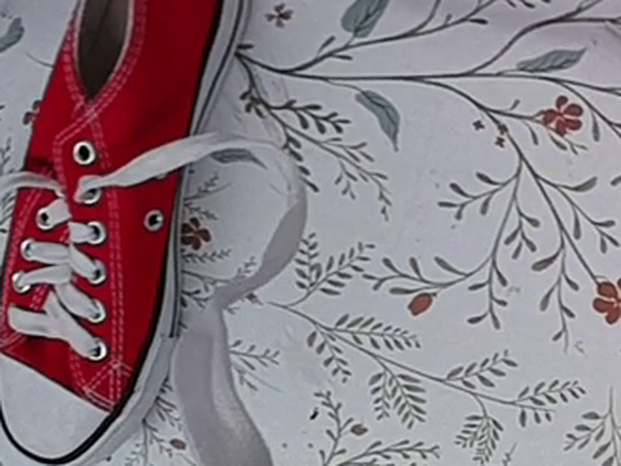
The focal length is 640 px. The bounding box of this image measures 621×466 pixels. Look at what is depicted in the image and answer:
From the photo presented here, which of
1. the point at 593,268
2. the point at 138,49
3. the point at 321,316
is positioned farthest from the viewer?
the point at 321,316

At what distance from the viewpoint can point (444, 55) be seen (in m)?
0.249

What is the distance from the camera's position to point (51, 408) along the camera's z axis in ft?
0.825

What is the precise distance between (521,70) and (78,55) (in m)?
0.173

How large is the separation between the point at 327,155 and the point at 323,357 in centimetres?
8.4

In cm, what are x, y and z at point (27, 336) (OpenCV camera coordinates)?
(-12.1, 4.5, 25.6)

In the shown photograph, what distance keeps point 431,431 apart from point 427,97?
0.137 metres

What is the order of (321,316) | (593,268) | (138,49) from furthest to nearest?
(321,316) > (593,268) > (138,49)

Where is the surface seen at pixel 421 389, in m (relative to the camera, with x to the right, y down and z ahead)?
(0.046, 0.064, 0.258)

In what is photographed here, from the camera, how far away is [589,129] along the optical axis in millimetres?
236

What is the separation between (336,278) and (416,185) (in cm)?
5.0

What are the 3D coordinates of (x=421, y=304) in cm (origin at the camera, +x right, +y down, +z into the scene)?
(4.5, 2.9, 25.6)

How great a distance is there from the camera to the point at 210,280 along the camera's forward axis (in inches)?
10.97

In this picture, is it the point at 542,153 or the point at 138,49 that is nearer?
the point at 138,49

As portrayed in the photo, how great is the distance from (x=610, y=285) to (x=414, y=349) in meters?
0.084

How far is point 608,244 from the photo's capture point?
0.776 feet

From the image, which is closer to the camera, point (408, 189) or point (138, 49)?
point (138, 49)

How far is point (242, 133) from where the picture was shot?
0.271 m

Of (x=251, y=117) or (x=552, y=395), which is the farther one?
(x=251, y=117)

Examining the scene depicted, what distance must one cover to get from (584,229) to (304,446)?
0.487 ft

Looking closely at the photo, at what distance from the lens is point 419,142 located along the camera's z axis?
0.831 ft

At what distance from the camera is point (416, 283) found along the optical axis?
0.842ft

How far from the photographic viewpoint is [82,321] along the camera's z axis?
9.58 inches
